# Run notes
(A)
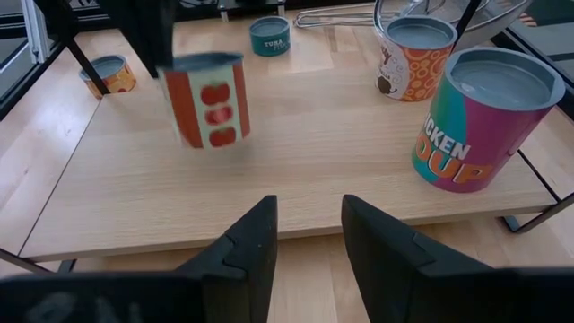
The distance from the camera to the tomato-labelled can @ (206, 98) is 0.204 metres.
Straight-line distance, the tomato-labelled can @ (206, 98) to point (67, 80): 0.400 metres.
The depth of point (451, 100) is 0.183 metres.
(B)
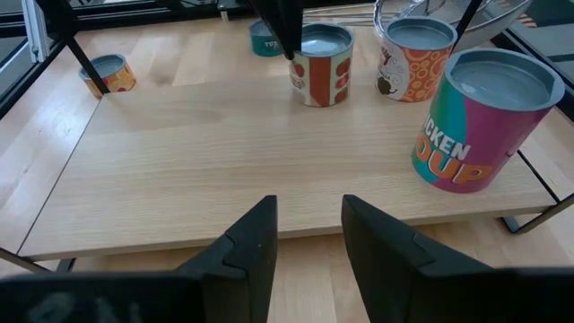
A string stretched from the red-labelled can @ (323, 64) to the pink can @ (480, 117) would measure 0.135 metres.
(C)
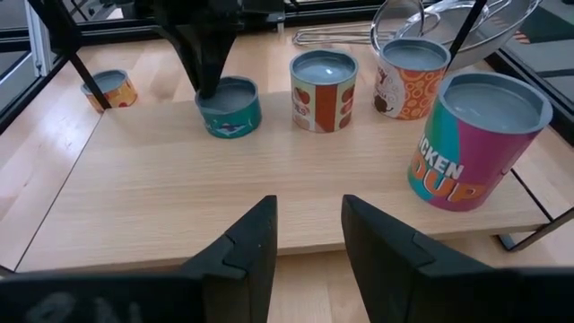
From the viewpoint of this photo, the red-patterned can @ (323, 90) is 0.258 metres away.
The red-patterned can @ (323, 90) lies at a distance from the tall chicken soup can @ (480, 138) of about 0.128 metres.
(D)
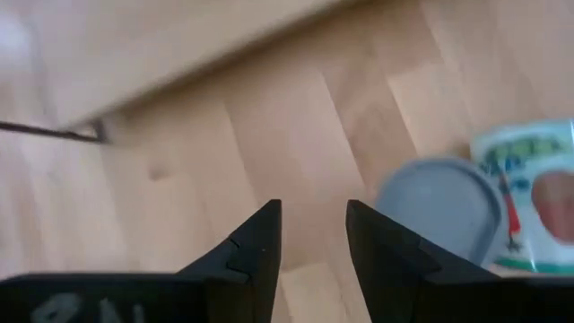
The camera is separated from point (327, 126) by 0.251 metres.
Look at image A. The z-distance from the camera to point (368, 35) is 0.472 metres.
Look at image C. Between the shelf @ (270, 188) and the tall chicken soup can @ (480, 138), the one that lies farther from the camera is the shelf.
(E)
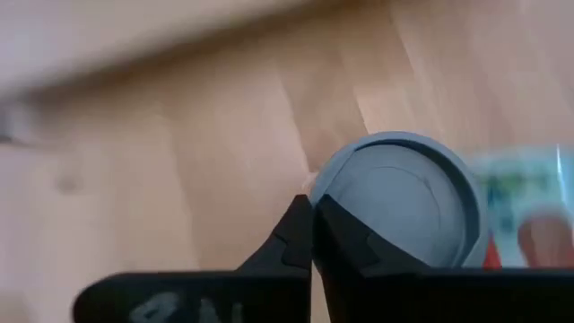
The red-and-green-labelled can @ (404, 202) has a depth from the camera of 0.113 metres.
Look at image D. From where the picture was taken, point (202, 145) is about 0.274 metres away.
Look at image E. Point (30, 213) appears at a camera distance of 0.216 metres.
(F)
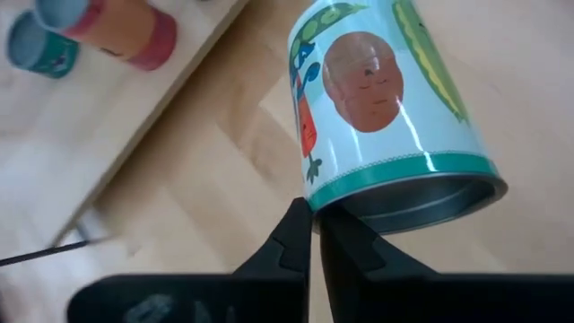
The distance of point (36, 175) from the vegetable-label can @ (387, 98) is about 0.397 metres.
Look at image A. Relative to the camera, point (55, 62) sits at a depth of 0.502 metres.
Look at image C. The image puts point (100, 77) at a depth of 0.427 metres.
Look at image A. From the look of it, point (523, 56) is 0.193 metres from the camera.
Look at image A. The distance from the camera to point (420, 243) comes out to 0.068 metres.
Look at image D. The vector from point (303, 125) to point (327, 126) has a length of 0.021 metres.
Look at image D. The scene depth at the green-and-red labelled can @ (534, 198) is 0.165 metres.
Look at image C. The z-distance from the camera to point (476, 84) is 0.207 metres.
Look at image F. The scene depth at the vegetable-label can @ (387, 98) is 0.089 metres.
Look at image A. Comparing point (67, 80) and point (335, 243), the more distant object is point (67, 80).
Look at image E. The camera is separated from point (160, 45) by 0.188 metres.
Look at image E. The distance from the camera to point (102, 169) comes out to 0.218 metres.
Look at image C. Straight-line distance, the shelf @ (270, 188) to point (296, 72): 0.112 metres.
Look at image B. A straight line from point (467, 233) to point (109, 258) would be 0.316 metres long.
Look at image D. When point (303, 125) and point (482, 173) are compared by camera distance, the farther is point (303, 125).
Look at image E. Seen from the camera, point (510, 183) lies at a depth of 0.196 metres.
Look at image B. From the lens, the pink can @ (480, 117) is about 0.174 metres away.
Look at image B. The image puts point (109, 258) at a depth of 0.258 metres.
